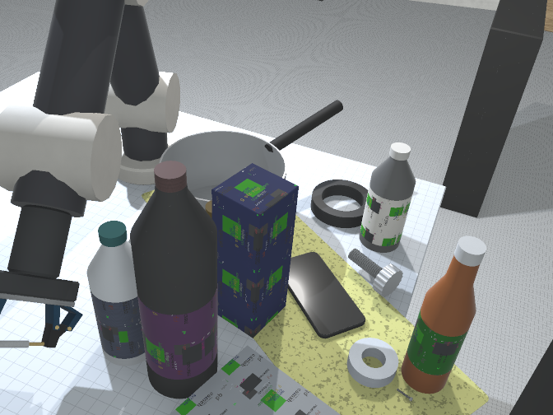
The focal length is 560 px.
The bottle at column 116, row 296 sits 25.4 inches from the camera.
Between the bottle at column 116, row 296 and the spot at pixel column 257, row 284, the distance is 6.7 inches.
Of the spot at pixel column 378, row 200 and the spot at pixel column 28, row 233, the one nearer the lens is the spot at pixel column 28, row 233.
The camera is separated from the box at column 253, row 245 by 26.4 inches.
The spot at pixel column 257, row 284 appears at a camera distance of 27.9 inches.
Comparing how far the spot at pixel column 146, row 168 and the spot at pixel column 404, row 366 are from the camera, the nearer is the spot at pixel column 404, row 366.
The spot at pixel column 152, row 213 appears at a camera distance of 21.5 inches.
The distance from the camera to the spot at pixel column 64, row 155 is 24.8 inches.
